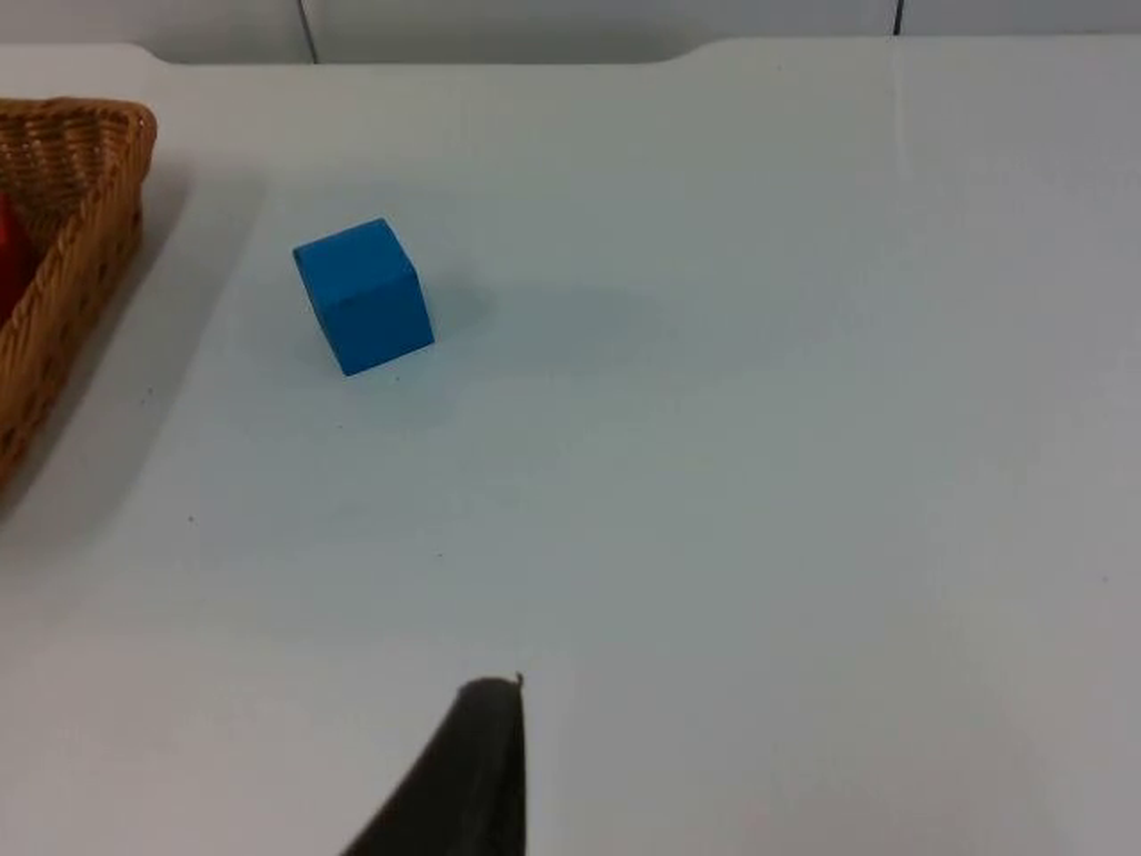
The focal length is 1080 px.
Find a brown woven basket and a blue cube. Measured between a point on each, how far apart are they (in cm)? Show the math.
Brown woven basket: pixel (73, 152), depth: about 62.8 cm
Blue cube: pixel (359, 275), depth: about 52.7 cm
Offset in the image plane: about 20.1 cm
Depth offset = 62.8 - 52.7 = 10.1 cm
Distance = sqrt(offset in the image plane^2 + depth offset^2) = sqrt(20.1^2 + 10.1^2) = 22.5 cm
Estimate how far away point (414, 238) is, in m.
0.62
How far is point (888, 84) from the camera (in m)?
0.68
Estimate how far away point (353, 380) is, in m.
0.55
